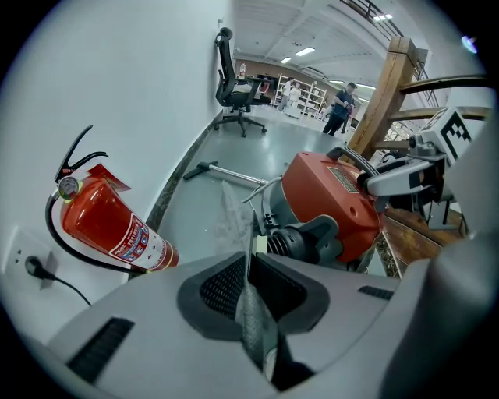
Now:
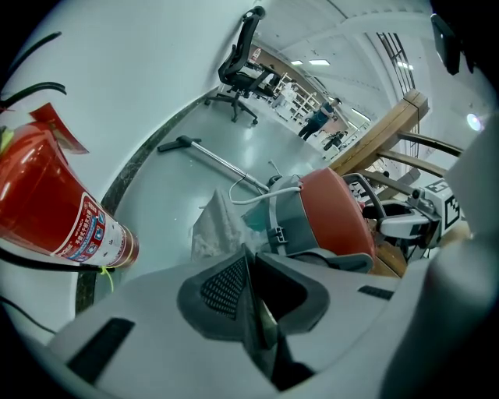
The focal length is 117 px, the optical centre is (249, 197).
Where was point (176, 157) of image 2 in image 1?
[200, 180]
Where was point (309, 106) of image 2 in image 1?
[314, 96]
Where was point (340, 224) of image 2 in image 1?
[310, 195]
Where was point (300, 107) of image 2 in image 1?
[306, 100]
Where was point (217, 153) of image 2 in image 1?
[234, 169]
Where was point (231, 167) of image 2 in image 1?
[248, 177]
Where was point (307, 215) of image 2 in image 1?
[287, 197]
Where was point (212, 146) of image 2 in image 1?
[229, 164]
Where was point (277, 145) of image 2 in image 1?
[291, 145]
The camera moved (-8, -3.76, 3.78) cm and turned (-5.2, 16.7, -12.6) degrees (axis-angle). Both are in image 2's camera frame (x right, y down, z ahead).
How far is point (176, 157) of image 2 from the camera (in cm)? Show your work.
Same point in image 1: (200, 180)
Lens distortion: too large to triangulate
Depth by eye ≈ 52.9 cm
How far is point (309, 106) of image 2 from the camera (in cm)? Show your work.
Same point in image 1: (314, 96)
Lens distortion: too large to triangulate
Depth by eye ≈ 416.0 cm
